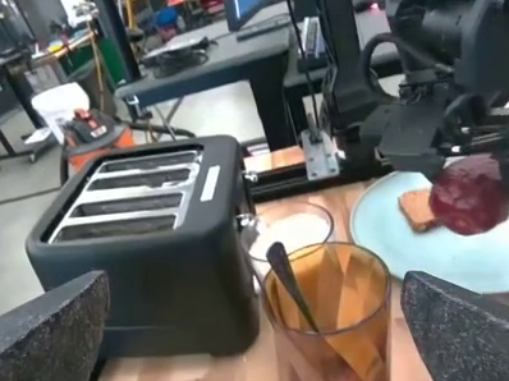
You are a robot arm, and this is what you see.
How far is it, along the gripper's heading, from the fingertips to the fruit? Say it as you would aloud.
Twenty-seven centimetres.
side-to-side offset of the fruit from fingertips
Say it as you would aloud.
Right: twenty-two centimetres.
